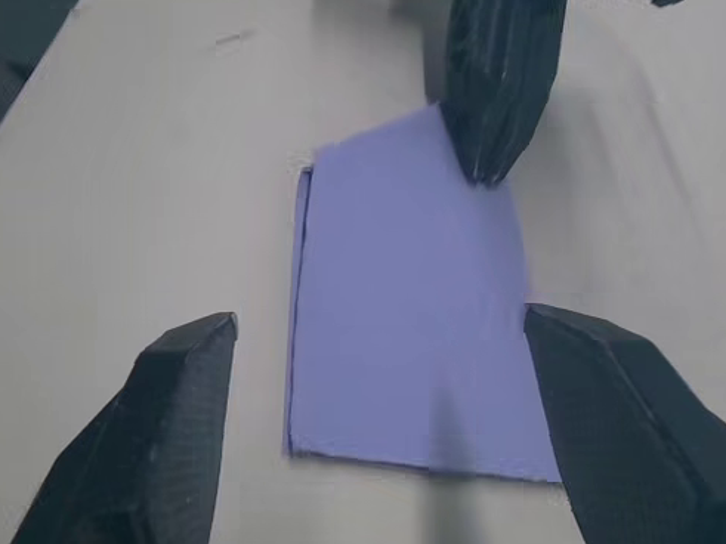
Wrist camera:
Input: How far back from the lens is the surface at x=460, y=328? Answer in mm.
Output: 157 millimetres.
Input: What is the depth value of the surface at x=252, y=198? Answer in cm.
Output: 15.5 centimetres.
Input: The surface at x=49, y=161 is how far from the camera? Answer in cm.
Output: 13.6 centimetres.
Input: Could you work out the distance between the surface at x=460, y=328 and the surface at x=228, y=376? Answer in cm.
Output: 7.5 centimetres.
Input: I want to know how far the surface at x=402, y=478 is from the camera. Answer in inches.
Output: 5.2 inches.
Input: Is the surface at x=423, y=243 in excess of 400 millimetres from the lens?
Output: Nope.
